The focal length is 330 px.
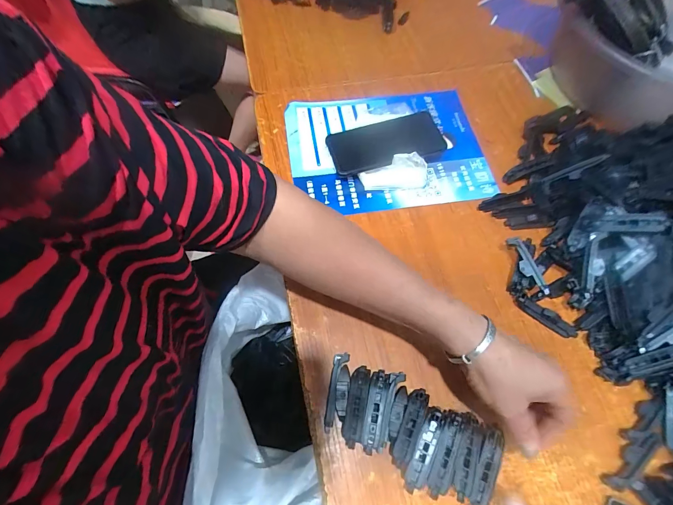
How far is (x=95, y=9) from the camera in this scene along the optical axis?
69.1 cm

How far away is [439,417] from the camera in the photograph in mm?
319

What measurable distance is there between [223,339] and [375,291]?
7.50 inches

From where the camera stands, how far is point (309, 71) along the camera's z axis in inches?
21.06

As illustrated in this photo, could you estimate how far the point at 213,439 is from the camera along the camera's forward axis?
0.31 metres

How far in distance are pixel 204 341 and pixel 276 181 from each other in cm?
19.3

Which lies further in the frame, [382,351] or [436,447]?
[382,351]

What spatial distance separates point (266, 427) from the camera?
434mm

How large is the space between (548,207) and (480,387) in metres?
0.28

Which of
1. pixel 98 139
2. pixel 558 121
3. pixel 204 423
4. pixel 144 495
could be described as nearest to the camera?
pixel 98 139

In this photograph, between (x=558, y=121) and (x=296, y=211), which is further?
(x=558, y=121)

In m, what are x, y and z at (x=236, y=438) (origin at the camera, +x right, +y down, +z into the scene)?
(-0.113, 0.210, 0.372)

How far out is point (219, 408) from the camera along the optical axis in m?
0.32

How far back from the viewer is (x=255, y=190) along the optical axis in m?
0.27

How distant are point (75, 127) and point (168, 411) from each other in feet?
0.78

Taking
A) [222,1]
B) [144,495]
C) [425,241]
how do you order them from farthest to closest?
[222,1]
[425,241]
[144,495]

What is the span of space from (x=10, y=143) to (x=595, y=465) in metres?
0.51

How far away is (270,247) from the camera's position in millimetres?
293

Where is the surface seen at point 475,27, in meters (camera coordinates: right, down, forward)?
(0.301, -0.487, 0.714)

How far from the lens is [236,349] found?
0.45 metres

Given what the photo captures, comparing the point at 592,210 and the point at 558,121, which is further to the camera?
the point at 558,121

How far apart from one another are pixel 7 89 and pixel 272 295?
364 millimetres

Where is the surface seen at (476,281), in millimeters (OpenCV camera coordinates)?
(172, 35, 406)
